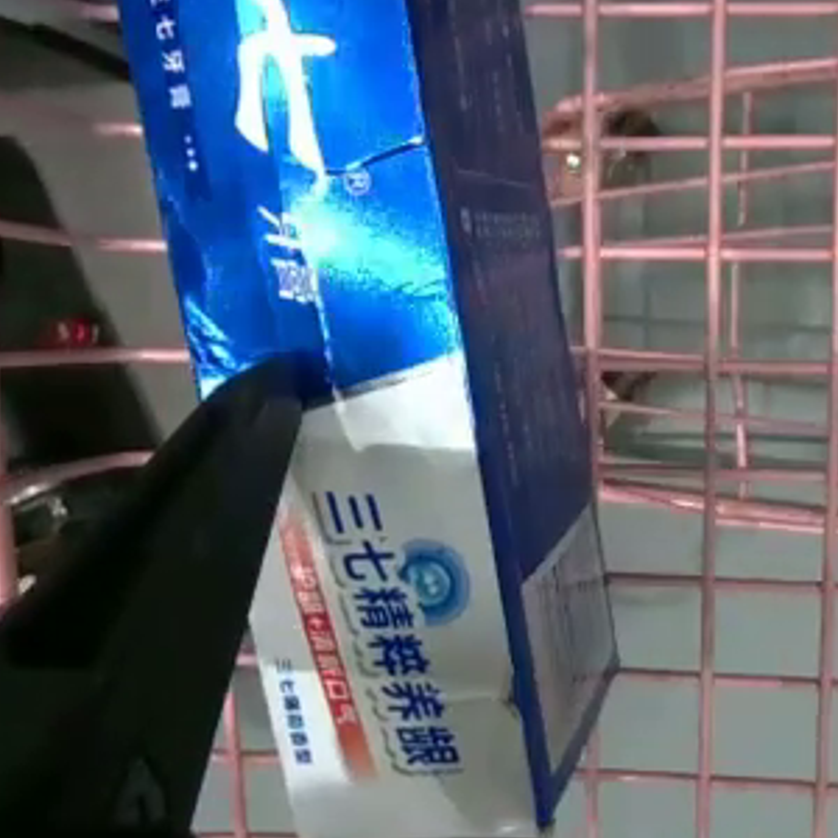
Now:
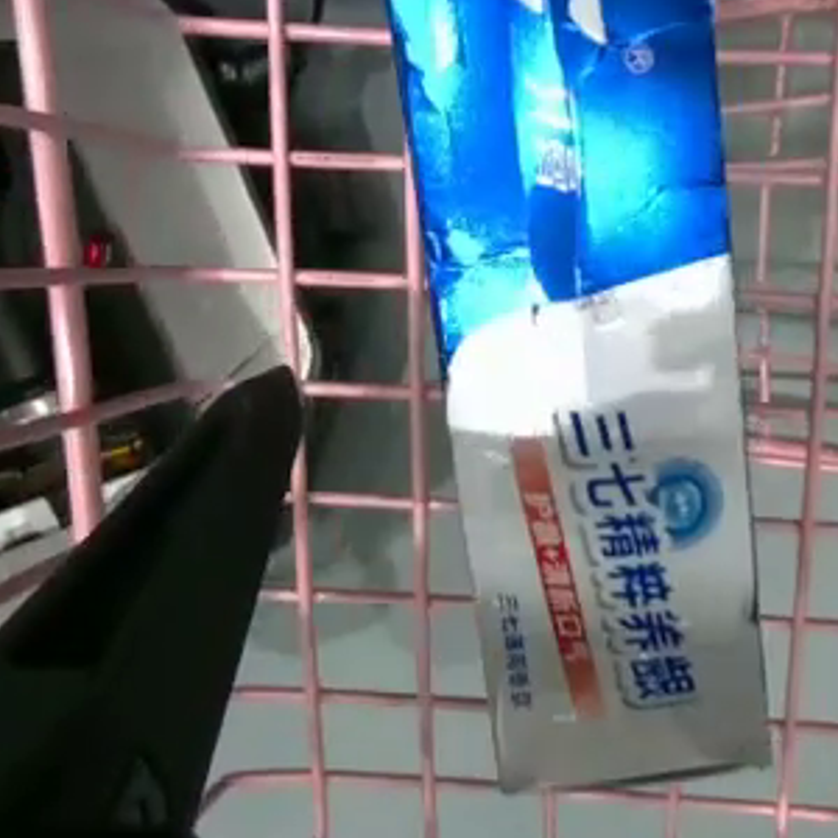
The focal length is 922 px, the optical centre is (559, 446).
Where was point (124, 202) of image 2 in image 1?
[108, 286]
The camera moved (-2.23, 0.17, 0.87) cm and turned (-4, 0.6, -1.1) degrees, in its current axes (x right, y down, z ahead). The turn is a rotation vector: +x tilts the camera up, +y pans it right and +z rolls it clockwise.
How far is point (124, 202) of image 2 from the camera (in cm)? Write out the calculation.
Same point in image 1: (108, 286)
Lens distortion: small
With the camera's turn undone = (108, 286) rotated by (4, -0.6, 1.1) degrees = (93, 209)
Shift in x = 93 − 124 = -31 px
Pixels from centre = 93 − 559 = -466 px
Depth = (focal length × move right − pixels from centre × move ahead) / shift = (922 × (-2.23) − (-466) × 0.87) / (-31) = (-2056.06 − (-405.42)) / (-31) = -1650.64 / (-31) = 53.2 cm
